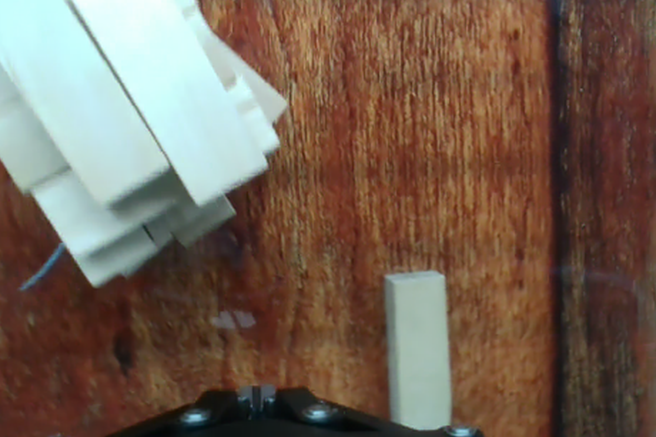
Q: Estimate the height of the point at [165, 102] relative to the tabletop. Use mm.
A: 101 millimeters
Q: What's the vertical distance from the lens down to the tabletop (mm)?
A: 294 millimeters
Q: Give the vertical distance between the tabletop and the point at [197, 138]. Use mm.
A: 101 millimeters
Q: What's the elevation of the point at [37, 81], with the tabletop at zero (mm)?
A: 101 millimeters
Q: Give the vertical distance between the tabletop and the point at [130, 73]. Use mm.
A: 102 millimeters
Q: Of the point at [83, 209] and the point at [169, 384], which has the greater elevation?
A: the point at [83, 209]
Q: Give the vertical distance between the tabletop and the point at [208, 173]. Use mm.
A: 101 millimeters
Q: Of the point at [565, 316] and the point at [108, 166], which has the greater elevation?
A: the point at [108, 166]
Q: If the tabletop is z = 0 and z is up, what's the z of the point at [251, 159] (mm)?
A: 101 millimeters
